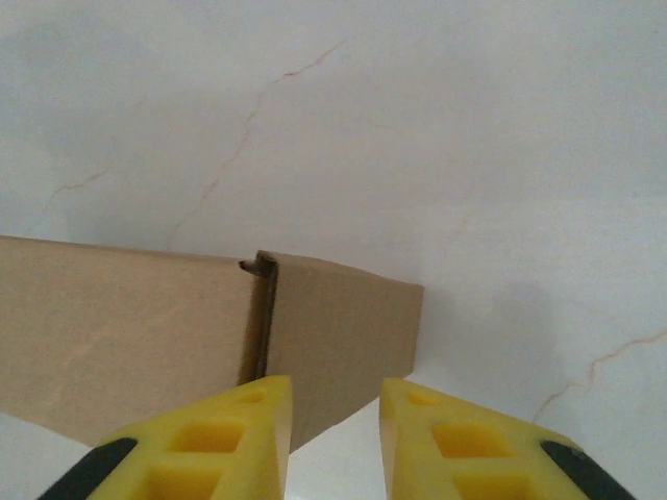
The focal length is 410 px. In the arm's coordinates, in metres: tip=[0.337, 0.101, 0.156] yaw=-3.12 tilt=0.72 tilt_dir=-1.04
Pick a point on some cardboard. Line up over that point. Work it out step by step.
Cardboard: pixel (117, 338)
Where the gripper would land: (438, 346)
Error right in the picture ~ -0.068 m
Error up in the picture ~ 0.010 m
Picture right, in the arm's axes = (cos(yaw), sin(yaw)) = (cos(-3.12), sin(-3.12)) = (-1.000, -0.022)
Picture up, in the arm's axes = (-sin(yaw), cos(yaw)) = (0.022, -1.000)
Move = error right * picture right + error up * picture up = -0.068 * (-1.000, -0.022) + 0.010 * (0.022, -1.000) = (0.068, -0.009) m
New position = tip + move = (0.337, 0.101) + (0.068, -0.009) = (0.405, 0.092) m
Length of the move = sqrt(0.068**2 + (-0.009)**2) = 0.069 m
Lined up before moving (within 0.02 m)? 0.069 >= 0.02, so no
